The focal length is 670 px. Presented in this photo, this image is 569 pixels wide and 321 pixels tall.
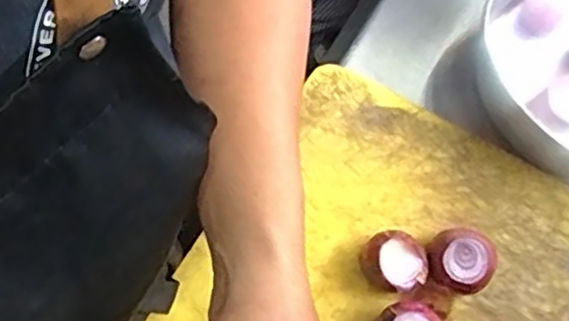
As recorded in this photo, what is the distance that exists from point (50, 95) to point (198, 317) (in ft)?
1.005

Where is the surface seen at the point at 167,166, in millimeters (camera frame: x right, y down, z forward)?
(-53, 3, 299)

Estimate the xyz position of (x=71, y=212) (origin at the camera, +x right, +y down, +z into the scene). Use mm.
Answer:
(-89, 22, 274)

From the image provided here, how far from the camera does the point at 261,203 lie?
12.87 inches

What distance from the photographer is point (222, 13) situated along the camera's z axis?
0.358 m

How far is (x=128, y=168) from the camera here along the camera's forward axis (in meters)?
0.280

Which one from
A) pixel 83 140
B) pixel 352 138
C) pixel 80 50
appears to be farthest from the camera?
pixel 352 138

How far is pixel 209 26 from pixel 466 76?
28.4 centimetres

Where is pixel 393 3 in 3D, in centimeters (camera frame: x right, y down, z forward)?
(9.9, -14.7, 63.7)

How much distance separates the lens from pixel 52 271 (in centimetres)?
28.5

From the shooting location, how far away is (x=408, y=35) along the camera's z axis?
62.9cm

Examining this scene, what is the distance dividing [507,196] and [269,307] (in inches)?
11.92

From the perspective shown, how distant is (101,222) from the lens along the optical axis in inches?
11.28

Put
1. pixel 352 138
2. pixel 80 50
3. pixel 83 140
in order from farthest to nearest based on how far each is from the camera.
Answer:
1. pixel 352 138
2. pixel 83 140
3. pixel 80 50

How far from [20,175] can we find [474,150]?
0.406 meters

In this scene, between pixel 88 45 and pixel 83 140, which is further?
pixel 83 140

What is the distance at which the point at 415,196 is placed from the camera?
54.6 centimetres

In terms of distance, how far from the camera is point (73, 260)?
289mm

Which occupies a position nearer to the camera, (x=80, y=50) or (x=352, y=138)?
(x=80, y=50)

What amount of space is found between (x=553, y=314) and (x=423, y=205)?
115 millimetres

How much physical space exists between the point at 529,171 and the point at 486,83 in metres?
0.077

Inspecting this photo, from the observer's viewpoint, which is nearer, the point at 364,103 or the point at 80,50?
the point at 80,50

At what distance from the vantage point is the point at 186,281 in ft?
1.662
